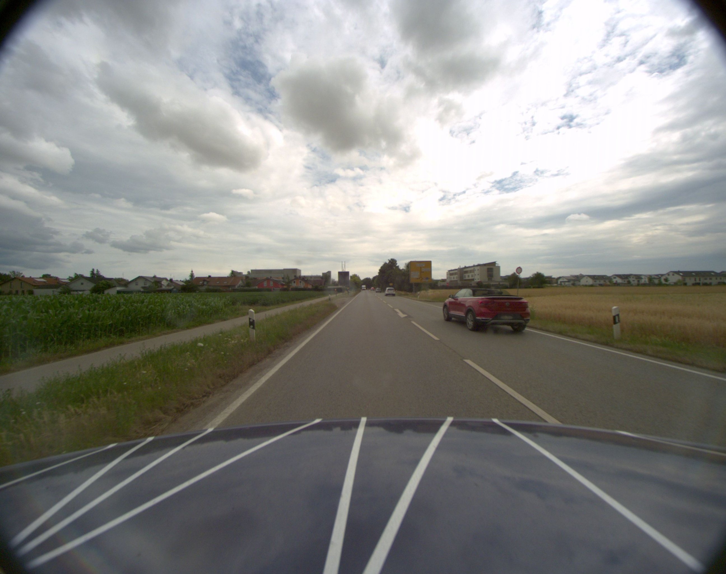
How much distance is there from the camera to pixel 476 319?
27.1 ft

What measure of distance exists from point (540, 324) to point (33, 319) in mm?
14065

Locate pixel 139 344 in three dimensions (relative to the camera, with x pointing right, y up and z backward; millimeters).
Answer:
(-7913, -1927, -8969)

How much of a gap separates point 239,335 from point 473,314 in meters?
7.47

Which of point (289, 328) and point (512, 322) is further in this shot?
point (289, 328)

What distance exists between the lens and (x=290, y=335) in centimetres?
831

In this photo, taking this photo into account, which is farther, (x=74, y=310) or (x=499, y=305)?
(x=74, y=310)

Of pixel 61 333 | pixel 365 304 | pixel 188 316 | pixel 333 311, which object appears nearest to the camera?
pixel 61 333

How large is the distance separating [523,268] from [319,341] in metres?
20.0

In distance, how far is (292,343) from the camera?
7.71 m

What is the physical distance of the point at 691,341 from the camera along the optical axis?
20.8ft

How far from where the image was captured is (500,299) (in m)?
7.86

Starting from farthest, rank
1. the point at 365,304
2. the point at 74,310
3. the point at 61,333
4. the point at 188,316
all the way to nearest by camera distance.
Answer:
the point at 365,304, the point at 188,316, the point at 74,310, the point at 61,333

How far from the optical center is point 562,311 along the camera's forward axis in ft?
21.0

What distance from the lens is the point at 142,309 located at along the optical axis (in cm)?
1046

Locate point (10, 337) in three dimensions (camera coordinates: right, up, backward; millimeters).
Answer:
(-9305, -1250, -6695)

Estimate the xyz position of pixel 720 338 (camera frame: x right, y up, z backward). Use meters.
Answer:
(8.17, -1.12, -5.85)

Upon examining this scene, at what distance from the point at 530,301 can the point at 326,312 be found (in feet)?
36.8

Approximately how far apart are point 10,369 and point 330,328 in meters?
8.25

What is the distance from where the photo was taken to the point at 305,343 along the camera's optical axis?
7.81 metres

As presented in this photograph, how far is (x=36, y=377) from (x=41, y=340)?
8.16 ft

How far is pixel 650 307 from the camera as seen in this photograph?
1092cm

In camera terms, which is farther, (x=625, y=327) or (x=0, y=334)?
(x=625, y=327)
